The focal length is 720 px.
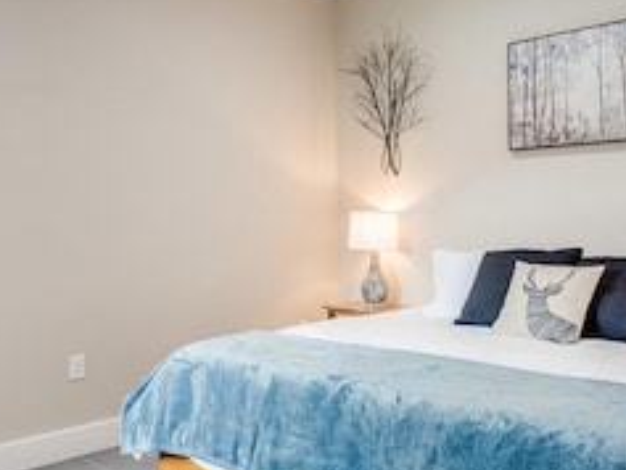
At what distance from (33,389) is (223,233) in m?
1.44

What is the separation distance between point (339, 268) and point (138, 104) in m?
1.97

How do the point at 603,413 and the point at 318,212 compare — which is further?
the point at 318,212

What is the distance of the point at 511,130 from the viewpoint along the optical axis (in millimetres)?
4230

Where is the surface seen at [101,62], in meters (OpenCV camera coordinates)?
(-1.14, -0.94, 3.81)

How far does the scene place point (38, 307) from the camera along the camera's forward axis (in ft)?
11.8

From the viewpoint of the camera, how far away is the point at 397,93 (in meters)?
4.84

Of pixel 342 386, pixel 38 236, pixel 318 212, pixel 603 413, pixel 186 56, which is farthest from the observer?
pixel 318 212

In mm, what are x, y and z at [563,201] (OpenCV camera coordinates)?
(1388, -193, 4039)

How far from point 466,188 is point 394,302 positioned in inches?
36.5

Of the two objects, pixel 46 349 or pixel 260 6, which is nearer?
pixel 46 349

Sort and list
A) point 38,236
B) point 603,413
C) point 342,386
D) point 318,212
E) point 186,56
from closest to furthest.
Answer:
1. point 603,413
2. point 342,386
3. point 38,236
4. point 186,56
5. point 318,212

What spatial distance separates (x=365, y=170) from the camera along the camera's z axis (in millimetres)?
5062

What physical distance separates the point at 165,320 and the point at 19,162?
1.23 metres

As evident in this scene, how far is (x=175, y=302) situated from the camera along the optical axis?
421 centimetres

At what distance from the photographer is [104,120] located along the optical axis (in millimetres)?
3831

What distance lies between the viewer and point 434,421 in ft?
7.00

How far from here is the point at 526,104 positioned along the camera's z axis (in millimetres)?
4144

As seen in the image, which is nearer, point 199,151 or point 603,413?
point 603,413

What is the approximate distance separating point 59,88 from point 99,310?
118 cm

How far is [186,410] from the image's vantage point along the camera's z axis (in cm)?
289

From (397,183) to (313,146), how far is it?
66 centimetres

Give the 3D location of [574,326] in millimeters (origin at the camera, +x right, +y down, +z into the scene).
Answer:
(1116, 383, 3142)
